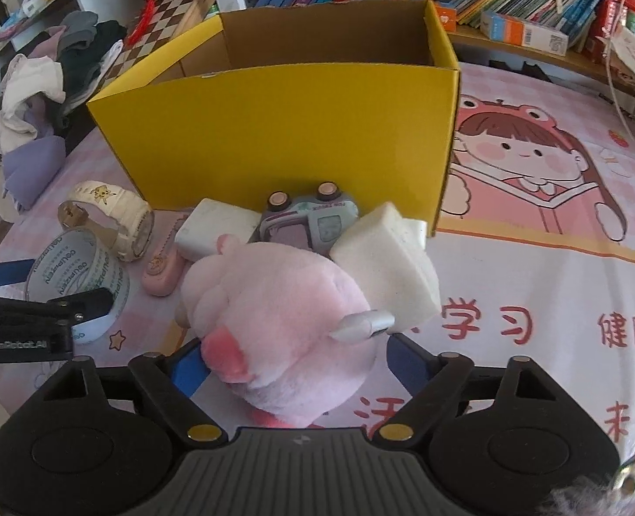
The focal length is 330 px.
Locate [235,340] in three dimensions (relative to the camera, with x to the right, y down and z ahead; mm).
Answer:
(-27, 27, 104)

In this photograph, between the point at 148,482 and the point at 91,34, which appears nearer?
the point at 148,482

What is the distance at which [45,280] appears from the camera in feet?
0.64

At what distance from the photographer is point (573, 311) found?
0.16m

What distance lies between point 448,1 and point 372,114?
46.1 cm

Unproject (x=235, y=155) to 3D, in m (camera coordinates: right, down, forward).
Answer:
(-0.050, -0.064, 0.190)

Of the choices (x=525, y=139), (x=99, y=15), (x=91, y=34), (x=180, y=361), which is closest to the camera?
(x=180, y=361)

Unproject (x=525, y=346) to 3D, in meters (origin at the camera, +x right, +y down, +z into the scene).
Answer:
(0.123, 0.051, 0.159)

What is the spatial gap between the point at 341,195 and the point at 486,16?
448 millimetres

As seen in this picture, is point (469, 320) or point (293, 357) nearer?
point (293, 357)

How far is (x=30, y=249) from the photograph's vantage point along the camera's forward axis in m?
0.27

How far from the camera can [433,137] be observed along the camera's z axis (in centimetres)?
14.8

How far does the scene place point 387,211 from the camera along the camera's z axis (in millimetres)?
140

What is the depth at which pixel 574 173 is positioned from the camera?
0.770 feet

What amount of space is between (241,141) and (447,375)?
163 millimetres

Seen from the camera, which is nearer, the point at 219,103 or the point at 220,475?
the point at 220,475

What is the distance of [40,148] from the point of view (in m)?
0.32

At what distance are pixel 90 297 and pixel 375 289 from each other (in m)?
0.17

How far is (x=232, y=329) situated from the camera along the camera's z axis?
0.345 ft

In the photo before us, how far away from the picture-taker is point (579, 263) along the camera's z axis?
0.18 metres

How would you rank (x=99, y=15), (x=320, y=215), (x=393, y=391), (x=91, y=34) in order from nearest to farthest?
1. (x=393, y=391)
2. (x=320, y=215)
3. (x=91, y=34)
4. (x=99, y=15)

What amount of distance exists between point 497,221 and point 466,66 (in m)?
0.31
